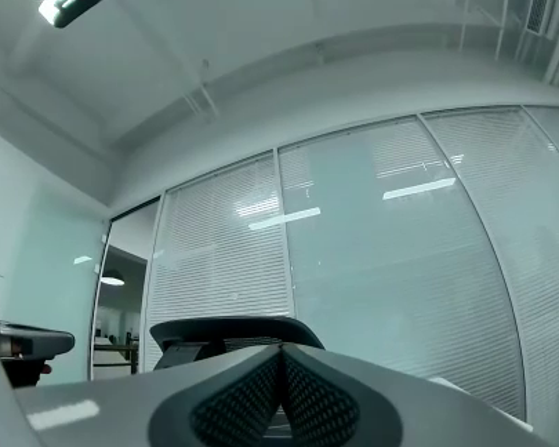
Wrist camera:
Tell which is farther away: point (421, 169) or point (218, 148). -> point (218, 148)
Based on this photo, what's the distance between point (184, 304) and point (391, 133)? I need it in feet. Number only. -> 5.8
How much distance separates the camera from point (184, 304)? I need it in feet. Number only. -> 3.9
